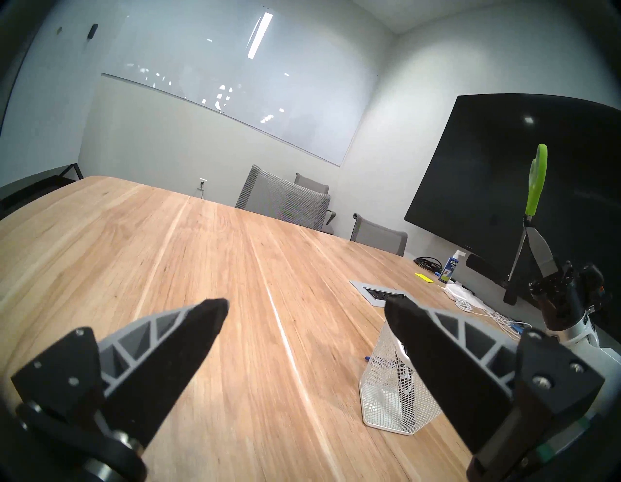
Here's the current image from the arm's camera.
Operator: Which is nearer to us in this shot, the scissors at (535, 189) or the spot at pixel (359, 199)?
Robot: scissors at (535, 189)
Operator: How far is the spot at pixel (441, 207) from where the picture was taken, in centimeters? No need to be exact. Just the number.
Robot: 140
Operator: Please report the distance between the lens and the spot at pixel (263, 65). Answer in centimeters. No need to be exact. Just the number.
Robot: 219
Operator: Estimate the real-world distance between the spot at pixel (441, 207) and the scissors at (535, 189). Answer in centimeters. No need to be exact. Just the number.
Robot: 125
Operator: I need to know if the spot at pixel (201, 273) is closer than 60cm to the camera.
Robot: Yes.
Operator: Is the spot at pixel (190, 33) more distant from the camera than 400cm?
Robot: No.
